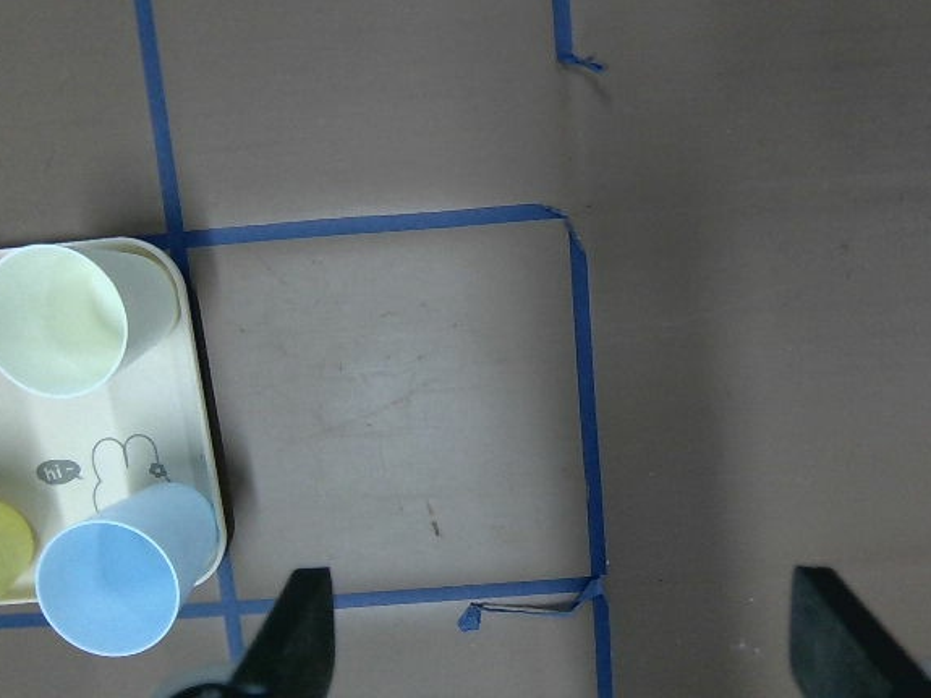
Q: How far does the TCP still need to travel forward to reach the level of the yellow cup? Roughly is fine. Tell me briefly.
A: To be level with the yellow cup, the gripper must still advance 0.26m.
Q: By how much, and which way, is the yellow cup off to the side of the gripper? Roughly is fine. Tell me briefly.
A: The TCP must translate sideways to align with the yellow cup, by 0.30m left.
